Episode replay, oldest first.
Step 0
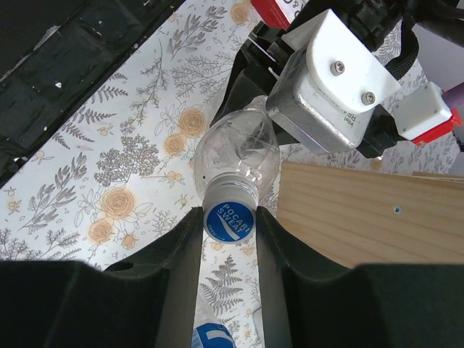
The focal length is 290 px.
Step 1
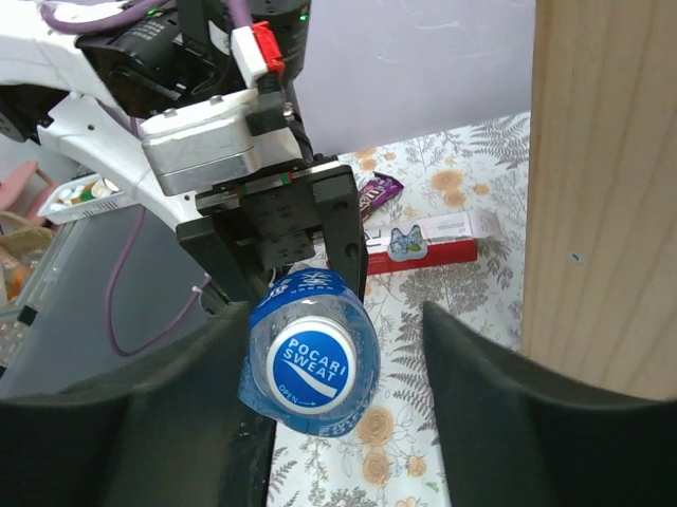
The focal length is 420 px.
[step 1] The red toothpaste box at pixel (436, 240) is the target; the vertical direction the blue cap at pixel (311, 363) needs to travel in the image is up.
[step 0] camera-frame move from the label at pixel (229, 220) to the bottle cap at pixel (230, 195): 0.001 meters to the right, 0.013 meters up and 0.000 meters back
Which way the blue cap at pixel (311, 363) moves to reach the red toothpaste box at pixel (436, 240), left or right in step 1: right.
